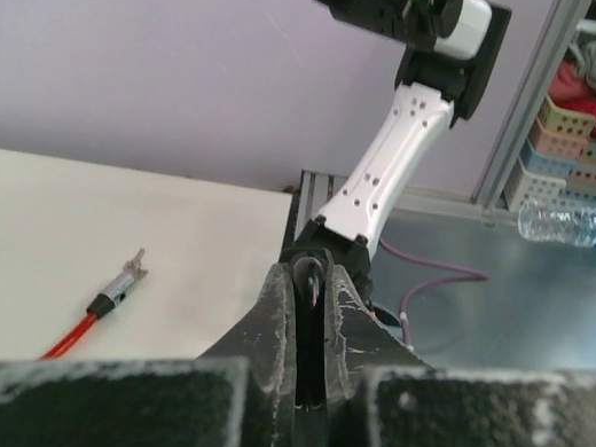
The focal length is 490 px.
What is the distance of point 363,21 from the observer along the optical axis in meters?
0.313

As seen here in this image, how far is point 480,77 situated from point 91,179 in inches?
21.97

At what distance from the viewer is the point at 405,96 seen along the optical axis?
1.678 ft

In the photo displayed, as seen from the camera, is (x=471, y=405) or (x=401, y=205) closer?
(x=471, y=405)

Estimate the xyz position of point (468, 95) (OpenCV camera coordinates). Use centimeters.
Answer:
(18.1, -13.6, 51.2)

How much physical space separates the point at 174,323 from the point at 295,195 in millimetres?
298

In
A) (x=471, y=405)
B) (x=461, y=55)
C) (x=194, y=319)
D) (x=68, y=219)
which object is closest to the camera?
(x=471, y=405)

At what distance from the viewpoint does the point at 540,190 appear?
733 mm

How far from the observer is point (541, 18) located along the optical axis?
2.016 ft

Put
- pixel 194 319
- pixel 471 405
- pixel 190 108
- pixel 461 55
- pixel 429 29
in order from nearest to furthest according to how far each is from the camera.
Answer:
pixel 471 405, pixel 429 29, pixel 461 55, pixel 194 319, pixel 190 108

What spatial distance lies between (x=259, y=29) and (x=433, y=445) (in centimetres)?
69.8

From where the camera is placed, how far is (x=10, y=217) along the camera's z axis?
665 millimetres

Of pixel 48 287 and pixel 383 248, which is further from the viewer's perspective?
pixel 383 248

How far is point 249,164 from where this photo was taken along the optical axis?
0.810 meters

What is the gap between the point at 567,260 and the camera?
0.715 metres

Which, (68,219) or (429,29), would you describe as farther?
(68,219)

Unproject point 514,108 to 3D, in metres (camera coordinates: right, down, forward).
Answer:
(0.311, -0.166, 0.691)

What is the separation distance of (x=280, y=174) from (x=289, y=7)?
0.267m

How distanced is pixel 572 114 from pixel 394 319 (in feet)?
1.235

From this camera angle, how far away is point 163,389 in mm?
34

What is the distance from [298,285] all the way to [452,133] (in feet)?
2.194

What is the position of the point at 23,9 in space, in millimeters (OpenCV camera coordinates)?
(-375, -292, 681)

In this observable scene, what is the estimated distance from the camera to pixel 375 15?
0.305m
